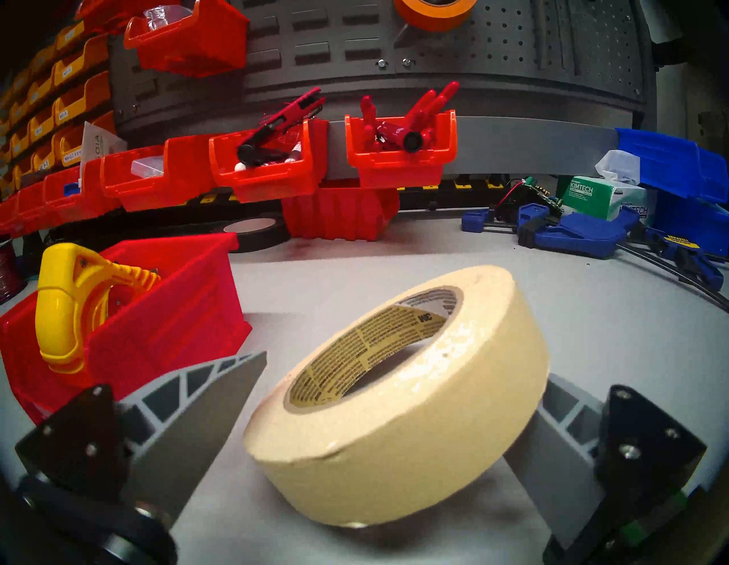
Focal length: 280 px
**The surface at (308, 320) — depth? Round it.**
22 cm, roughly.

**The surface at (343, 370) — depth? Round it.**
14 cm, roughly.

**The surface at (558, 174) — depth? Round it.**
39 cm, roughly.

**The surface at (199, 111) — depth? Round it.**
40 cm, roughly.

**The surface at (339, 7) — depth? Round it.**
33 cm, roughly.

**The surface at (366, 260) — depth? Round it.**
32 cm, roughly.

